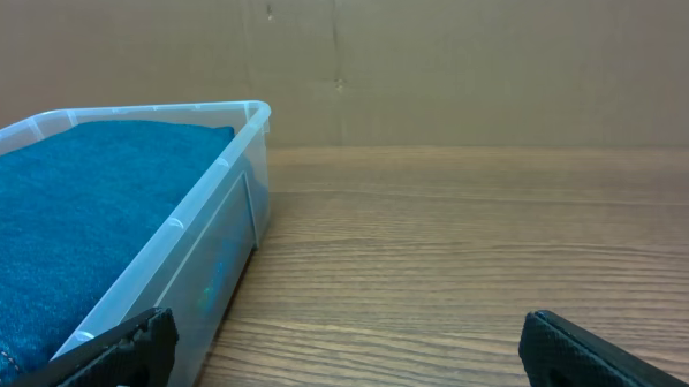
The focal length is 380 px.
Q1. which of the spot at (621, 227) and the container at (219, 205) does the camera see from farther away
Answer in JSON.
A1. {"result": "spot at (621, 227)"}

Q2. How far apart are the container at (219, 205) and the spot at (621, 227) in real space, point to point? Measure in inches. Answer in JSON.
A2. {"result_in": 16.4}

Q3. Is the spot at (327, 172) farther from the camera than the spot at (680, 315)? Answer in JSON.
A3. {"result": true}

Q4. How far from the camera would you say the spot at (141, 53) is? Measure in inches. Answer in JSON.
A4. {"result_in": 24.3}

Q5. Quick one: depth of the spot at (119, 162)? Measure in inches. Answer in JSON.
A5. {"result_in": 13.4}

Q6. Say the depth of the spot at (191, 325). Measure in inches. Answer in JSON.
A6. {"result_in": 10.2}

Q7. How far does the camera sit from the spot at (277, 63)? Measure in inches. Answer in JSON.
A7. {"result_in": 23.4}

